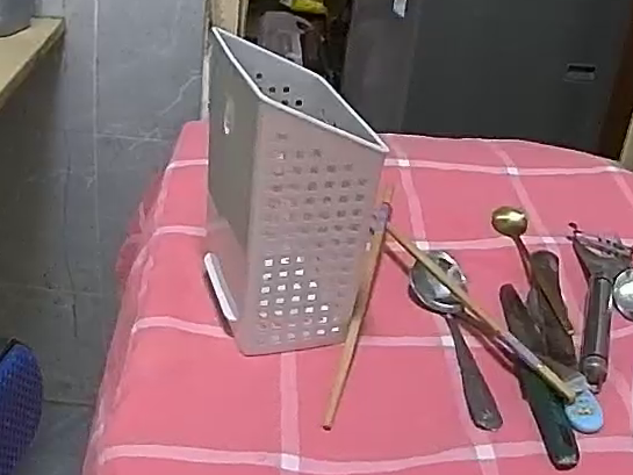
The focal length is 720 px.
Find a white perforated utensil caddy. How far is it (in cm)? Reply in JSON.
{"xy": [295, 167], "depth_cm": 37.4}
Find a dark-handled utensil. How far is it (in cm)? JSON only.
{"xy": [424, 288], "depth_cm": 48.4}
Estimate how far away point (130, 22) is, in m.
0.950
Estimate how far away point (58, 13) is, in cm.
92.9
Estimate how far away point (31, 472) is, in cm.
107.3
